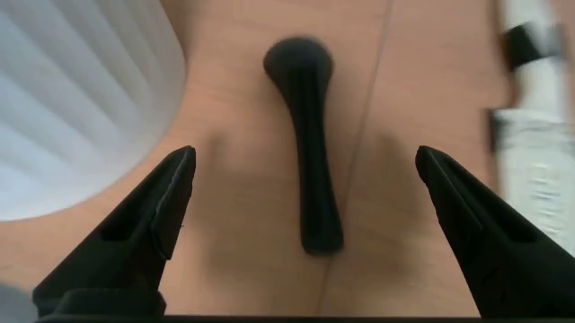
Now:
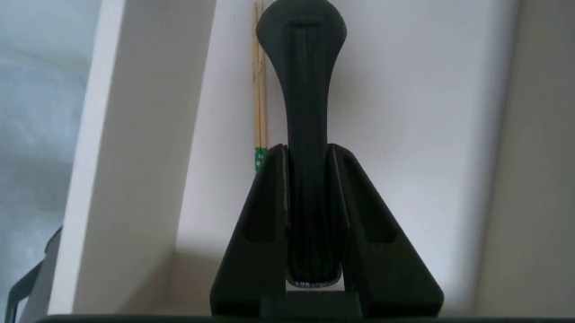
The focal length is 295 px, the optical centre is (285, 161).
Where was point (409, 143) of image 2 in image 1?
out of view
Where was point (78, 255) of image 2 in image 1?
out of view
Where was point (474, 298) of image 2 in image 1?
out of view
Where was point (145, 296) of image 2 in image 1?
out of view
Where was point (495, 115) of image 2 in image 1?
out of view
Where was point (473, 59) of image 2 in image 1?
out of view
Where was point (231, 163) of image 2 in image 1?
out of view
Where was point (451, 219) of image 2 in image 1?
out of view
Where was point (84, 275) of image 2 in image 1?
out of view
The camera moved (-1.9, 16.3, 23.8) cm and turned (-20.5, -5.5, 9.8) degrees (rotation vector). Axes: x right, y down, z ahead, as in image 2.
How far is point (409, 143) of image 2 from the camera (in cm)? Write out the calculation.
Match in image 1: out of view, so can't triangulate
Depth by eye ≈ 29.4 cm
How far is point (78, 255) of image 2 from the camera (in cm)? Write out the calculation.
Match in image 1: out of view, so can't triangulate
Depth by eye ≈ 21.1 cm
